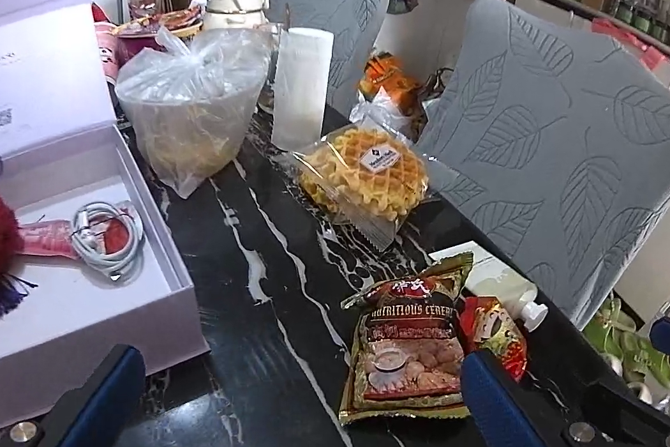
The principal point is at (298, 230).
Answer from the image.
Find the waffle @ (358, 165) in the camera frame (x right, y up, z forward) and report its coordinates in inches.
Answer: (1.9, 2.2, 11.9)
